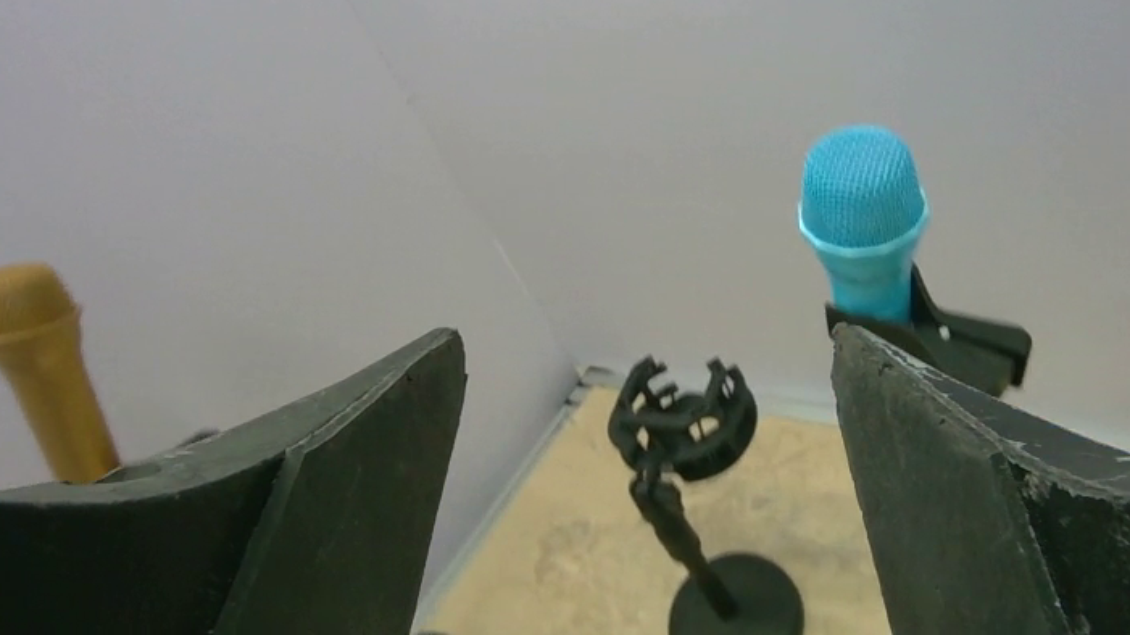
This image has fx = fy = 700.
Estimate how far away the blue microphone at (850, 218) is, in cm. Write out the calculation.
True span ≈ 4.7 cm
Edges: (798, 210), (922, 230)
Apparent span = √((922 − 798)² + (230 − 210)²) = 126 px
Distance from the camera = focal length × true span / apparent span = 700 × 4.7 / 126 = 26.1 cm
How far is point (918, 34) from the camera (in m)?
0.43
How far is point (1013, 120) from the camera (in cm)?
42.9
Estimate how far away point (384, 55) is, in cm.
70.2
